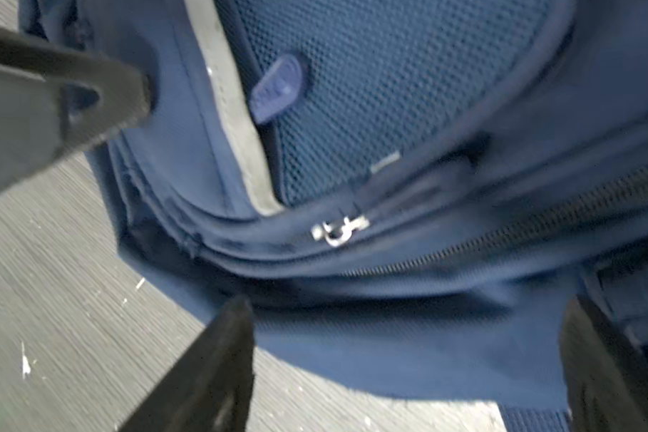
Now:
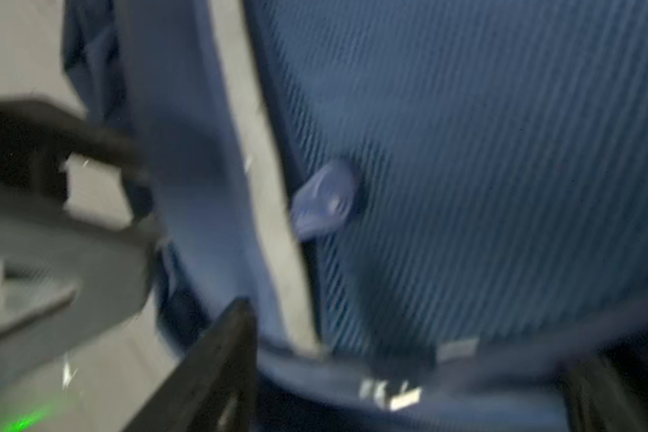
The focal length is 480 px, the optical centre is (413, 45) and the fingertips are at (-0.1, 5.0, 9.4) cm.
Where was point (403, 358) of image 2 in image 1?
[346, 186]
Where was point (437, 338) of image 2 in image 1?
[371, 162]
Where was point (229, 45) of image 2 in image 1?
out of view
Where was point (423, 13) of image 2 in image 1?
out of view
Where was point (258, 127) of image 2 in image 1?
[217, 40]
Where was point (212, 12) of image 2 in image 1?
out of view
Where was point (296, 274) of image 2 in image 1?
[256, 152]
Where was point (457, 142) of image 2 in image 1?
[386, 19]
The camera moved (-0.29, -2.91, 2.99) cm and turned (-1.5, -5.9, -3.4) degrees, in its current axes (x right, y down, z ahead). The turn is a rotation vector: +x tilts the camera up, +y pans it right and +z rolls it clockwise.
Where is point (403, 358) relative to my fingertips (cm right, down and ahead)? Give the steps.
In image 1: (346, 186)
Lens distortion: small
With the camera's turn undone = (346, 186) rotated by (1.5, 5.9, 3.4) degrees = (388, 168)
Parallax in y = 168 - 358 = -190 px
Pixels from centre = 168 - 45 = 123 px
Depth = (focal length * move down - pixels from centre * move ahead) / parallax = (480 * (-2.91) - 123 * 2.99) / (-190) = (-1396.8 - 367.77) / (-190) = -1764.57 / (-190) = 9.3 cm
Right of the camera: about -0.2 cm
Down from the camera: about 5.7 cm
From the fingertips = (right, down, depth) - fingertips = (-0.2, 5.7, 9.3) - (-0.1, 5.0, 9.4) = (-0.1, 0.7, -0.1) cm
If I closed now, would that point be between the fingertips? yes
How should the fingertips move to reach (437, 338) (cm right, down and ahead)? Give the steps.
In image 1: (371, 162)
Lens distortion: small
With the camera's turn undone = (371, 162) rotated by (1.5, 5.9, 3.4) degrees = (414, 147)
Parallax in y = 147 - 338 = -191 px
Pixels from centre = 147 - 45 = 102 px
Depth = (focal length * move down - pixels from centre * move ahead) / parallax = (480 * (-2.91) - 102 * 2.99) / (-191) = (-1396.8 - 304.98) / (-191) = -1701.78 / (-191) = 8.9 cm
Right of the camera: about 0.4 cm
Down from the camera: about 5.1 cm
From the fingertips = (right, down, depth) - fingertips = (0.4, 5.1, 8.9) - (-0.1, 5.0, 9.4) = (0.5, 0.1, -0.5) cm
If I closed now, would that point be between the fingertips? yes
